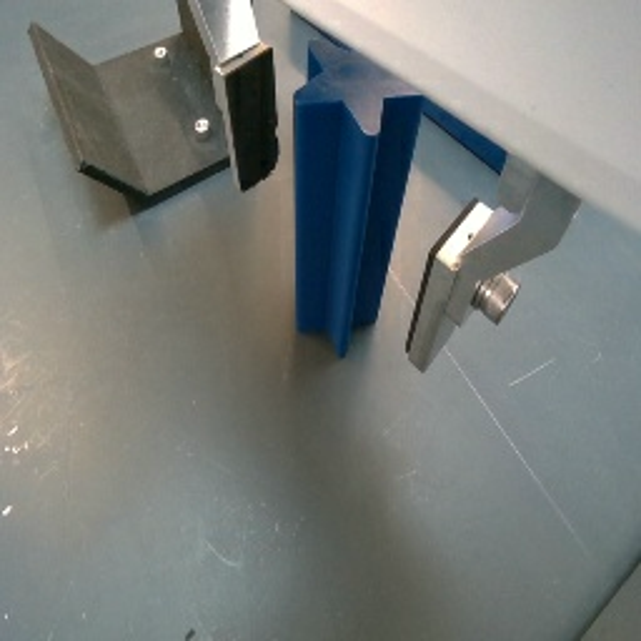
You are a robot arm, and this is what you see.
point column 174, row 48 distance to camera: 29.6 centimeters
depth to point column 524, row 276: 22.3 centimeters
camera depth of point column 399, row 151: 14.3 centimeters
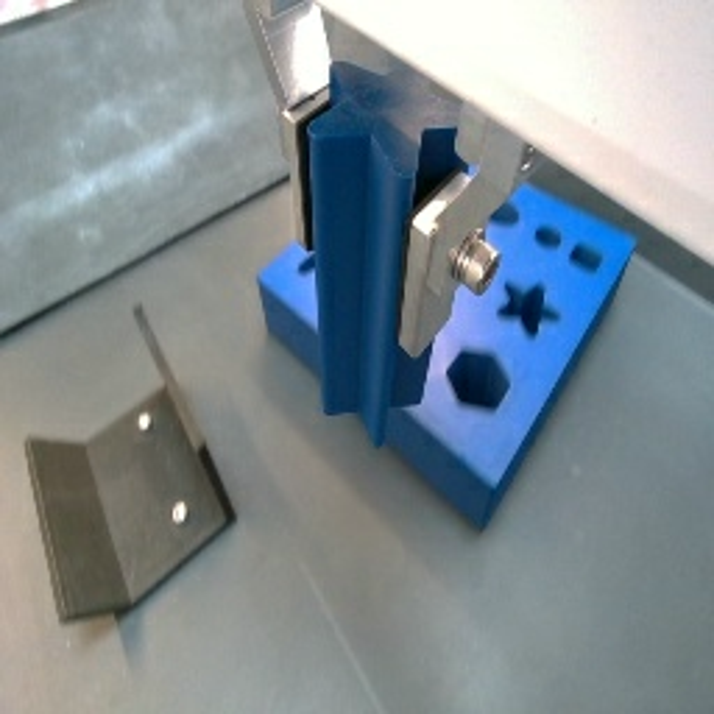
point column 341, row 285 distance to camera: 13.8 centimeters
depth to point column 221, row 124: 50.4 centimeters
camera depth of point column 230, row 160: 50.6 centimeters
